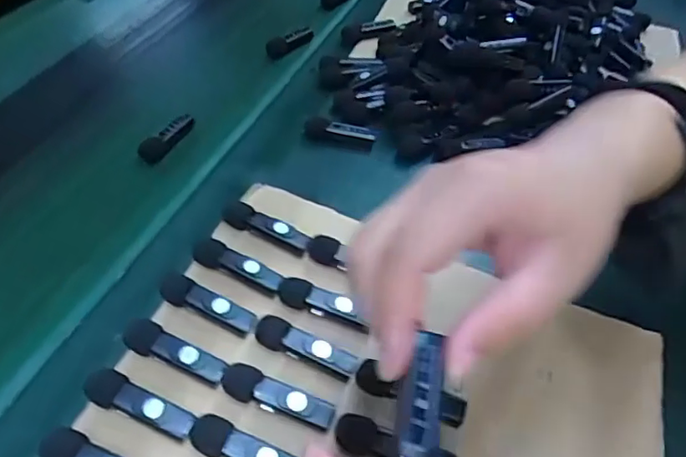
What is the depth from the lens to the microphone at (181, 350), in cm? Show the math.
Edge pixels: (129, 328), (221, 380)
Actual span parallel to the image plane ≈ 6.3 cm
Apparent span = √((221 − 129)² + (380 − 328)²) = 106 px
Focal length ≈ 560 px
Distance from the camera = focal length × actual span ÷ apparent span = 560 × 6.3 ÷ 106 = 33.3 cm
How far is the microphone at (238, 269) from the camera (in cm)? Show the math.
Edge pixels: (196, 246), (280, 284)
Actual span parallel to the image plane ≈ 6.2 cm
Apparent span = √((280 − 196)² + (284 − 246)²) = 92 px
Distance from the camera = focal length × actual span ÷ apparent span = 560 × 6.2 ÷ 92 = 37.7 cm
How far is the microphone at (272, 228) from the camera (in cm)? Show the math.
Edge pixels: (225, 209), (307, 248)
Actual span parallel to the image plane ≈ 6.4 cm
Apparent span = √((307 − 225)² + (248 − 209)²) = 91 px
Distance from the camera = focal length × actual span ÷ apparent span = 560 × 6.4 ÷ 91 = 39.4 cm
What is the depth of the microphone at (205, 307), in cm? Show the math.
Edge pixels: (163, 282), (253, 330)
Actual span parallel to the image plane ≈ 6.4 cm
Apparent span = √((253 − 163)² + (330 − 282)²) = 102 px
Distance from the camera = focal length × actual span ÷ apparent span = 560 × 6.4 ÷ 102 = 35.1 cm
